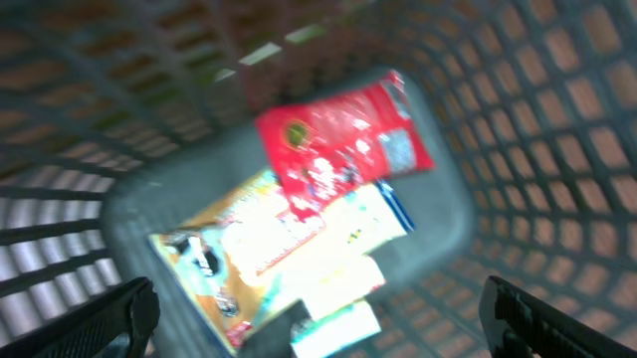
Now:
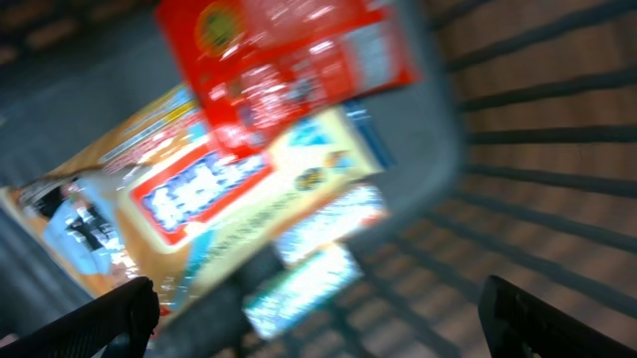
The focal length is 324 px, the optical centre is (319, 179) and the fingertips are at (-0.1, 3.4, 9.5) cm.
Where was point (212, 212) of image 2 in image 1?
[284, 257]
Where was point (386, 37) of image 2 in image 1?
[411, 137]
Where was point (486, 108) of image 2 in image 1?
[489, 189]
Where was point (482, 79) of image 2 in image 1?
[483, 168]
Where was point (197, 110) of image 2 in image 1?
[278, 186]
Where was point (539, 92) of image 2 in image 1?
[523, 181]
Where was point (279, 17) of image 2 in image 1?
[336, 125]
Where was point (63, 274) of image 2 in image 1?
[182, 293]
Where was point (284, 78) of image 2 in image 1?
[336, 165]
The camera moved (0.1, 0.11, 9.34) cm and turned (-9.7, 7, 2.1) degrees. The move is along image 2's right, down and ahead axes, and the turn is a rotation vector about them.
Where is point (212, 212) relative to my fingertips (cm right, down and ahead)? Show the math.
Same point in image 1: (284, 257)
Lens distortion: small
Without the rotation = (284, 257) rotated by (9.7, -7, -2.1) degrees = (246, 204)
Shift in x = 246 − 212 = 34 px
Pixels from centre = 246 − 319 = -73 px
Depth = (focal length × move right − pixels from centre × move ahead) ÷ shift = (324 × 0.1 − (-73) × 9.34) ÷ 34 = (32.4 − (-681.82)) ÷ 34 = 714.22 ÷ 34 = 21.0 cm
Right of the camera = (x − centre x) × depth ÷ focal length = (212 − 319) × 21.0 ÷ 324 = -6.9 cm
Down from the camera = (y − centre y) × depth ÷ focal length = (212 − 179) × 21.0 ÷ 324 = 2.1 cm
From the fingertips = (right, down, depth) − fingertips = (-6.9, 2.1, 21.0) − (-0.1, 3.4, 9.5) = (-6.8, -1.3, 11.5) cm
Between the fingers? no
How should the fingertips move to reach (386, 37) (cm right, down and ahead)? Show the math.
Same point in image 1: (411, 137)
Lens distortion: small
Without the rotation = (411, 137) rotated by (9.7, -7, -2.1) degrees = (369, 79)
Shift in y = 79 − 37 = 42 px
Pixels from centre = 79 − 179 = -100 px
Depth = (focal length × move down − pixels from centre × move ahead) ÷ shift = (324 × 0.11 − (-100) × 9.34) ÷ 42 = (35.64 − (-934)) ÷ 42 = 969.64 ÷ 42 = 23.1 cm
Right of the camera ≈ 4.8 cm
Down from the camera ≈ -10.3 cm
From the fingertips = (right, down, depth) − fingertips = (4.8, -10.3, 23.1) − (-0.1, 3.4, 9.5) = (4.9, -13.7, 13.6) cm
Between the fingers? no
